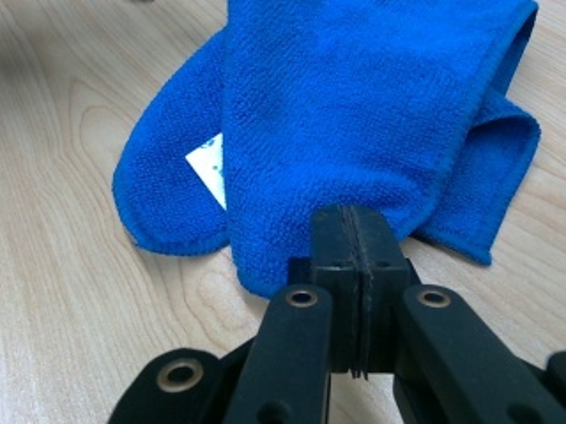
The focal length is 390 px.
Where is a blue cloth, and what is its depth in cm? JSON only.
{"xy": [349, 90], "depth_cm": 14.2}
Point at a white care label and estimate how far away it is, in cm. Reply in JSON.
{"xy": [206, 156], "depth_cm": 15.0}
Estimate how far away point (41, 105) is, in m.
0.198
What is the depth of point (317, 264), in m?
0.079
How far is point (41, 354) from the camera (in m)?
0.125
